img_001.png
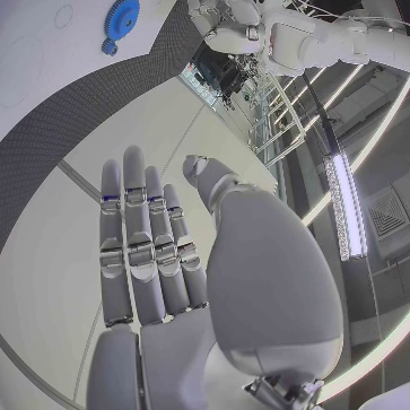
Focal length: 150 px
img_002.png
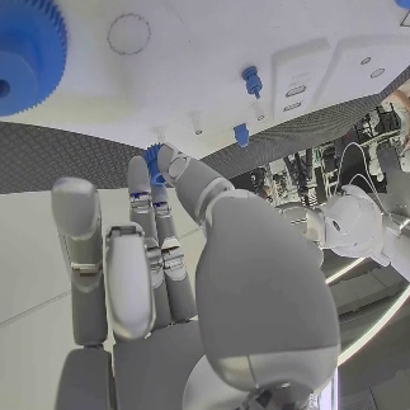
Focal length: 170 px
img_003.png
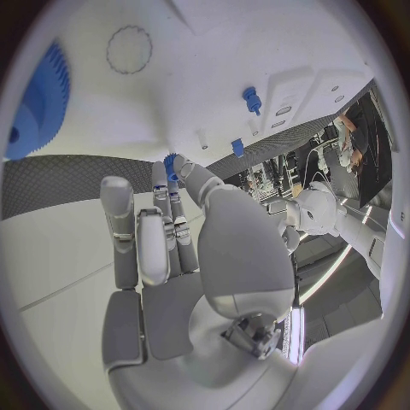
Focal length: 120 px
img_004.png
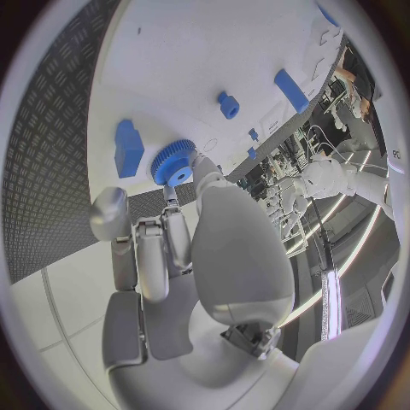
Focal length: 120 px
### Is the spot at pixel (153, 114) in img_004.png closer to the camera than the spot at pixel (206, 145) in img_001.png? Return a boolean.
true

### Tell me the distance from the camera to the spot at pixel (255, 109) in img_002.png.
approx. 0.6 feet

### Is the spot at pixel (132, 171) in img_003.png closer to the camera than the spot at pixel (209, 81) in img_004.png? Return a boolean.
false

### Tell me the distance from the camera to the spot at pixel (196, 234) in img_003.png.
approx. 4.1 feet

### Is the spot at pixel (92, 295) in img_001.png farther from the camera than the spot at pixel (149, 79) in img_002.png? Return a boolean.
true

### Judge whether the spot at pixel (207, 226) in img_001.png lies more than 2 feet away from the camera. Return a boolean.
true

